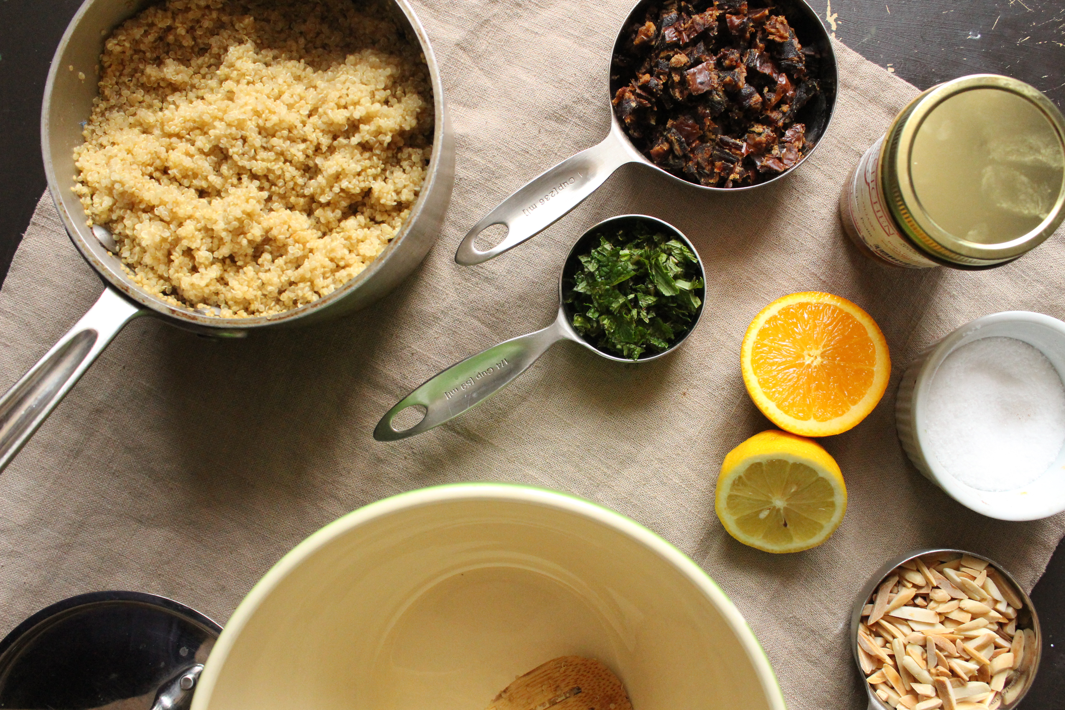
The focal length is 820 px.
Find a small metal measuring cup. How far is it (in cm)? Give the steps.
Pixel: (514, 351)
Opposite edges: (374, 438), (687, 240)
Span in the image = sqrt((687 - 374)^2 + (438 - 240)^2) = 370 px
Actual span ≈ 16.4 cm
Depth = focal length * actual span / span in the image = 820 * 16.4 / 370 = 36.3 cm
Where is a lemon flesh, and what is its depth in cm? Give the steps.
Pixel: (780, 493)
Opposite edges: (718, 482), (846, 505)
Span in the image = sqrt((846 - 718)^2 + (505 - 482)^2) = 130 px
Actual span ≈ 5.7 cm
Depth = focal length * actual span / span in the image = 820 * 5.7 / 130 = 36.0 cm
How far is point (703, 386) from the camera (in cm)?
38.1
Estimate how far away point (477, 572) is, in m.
0.354
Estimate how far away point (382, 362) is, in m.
0.380
